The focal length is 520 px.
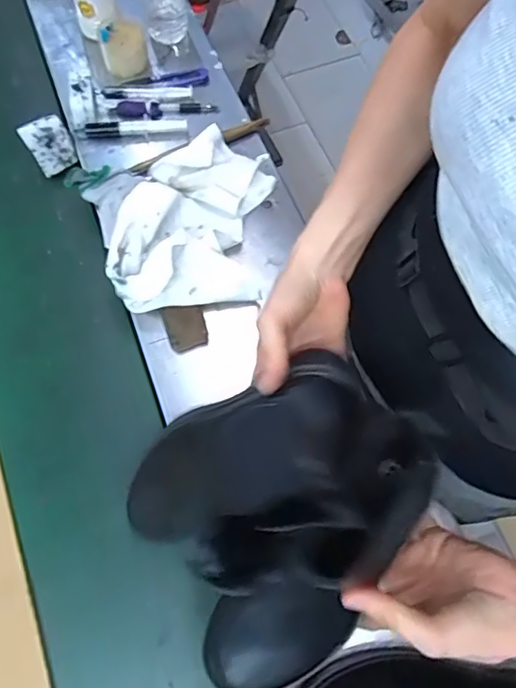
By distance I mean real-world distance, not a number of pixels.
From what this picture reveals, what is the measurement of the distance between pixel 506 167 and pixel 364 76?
1.82 meters

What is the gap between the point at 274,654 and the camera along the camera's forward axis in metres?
0.42

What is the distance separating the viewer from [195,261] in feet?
1.83

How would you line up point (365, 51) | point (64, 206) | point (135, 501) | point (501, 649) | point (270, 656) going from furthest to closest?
point (365, 51)
point (64, 206)
point (135, 501)
point (270, 656)
point (501, 649)

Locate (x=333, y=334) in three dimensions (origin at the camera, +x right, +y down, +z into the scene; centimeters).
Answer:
(6.2, -1.4, 45.2)

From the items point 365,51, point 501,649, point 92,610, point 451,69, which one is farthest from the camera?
point 365,51

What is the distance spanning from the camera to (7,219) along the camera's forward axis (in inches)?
25.22

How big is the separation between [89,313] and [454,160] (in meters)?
0.47

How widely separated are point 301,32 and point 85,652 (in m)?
1.90

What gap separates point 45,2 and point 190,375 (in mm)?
643

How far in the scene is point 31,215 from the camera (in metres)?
0.64

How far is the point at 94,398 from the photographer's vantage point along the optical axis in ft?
1.89

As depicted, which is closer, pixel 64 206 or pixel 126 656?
pixel 126 656

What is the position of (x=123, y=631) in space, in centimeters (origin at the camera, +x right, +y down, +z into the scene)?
(-12.9, 26.1, 52.2)

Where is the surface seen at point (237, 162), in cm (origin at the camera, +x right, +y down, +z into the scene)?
(-2.8, -23.8, 64.2)

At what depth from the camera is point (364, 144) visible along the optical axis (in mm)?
396

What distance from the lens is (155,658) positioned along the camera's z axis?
0.52 m

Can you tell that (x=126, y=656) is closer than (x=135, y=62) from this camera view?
Yes

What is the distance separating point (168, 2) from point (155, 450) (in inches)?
24.37

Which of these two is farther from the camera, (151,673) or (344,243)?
(151,673)

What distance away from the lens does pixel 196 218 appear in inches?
24.02

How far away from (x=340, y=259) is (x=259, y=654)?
11.95 inches

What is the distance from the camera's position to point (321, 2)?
1774 mm
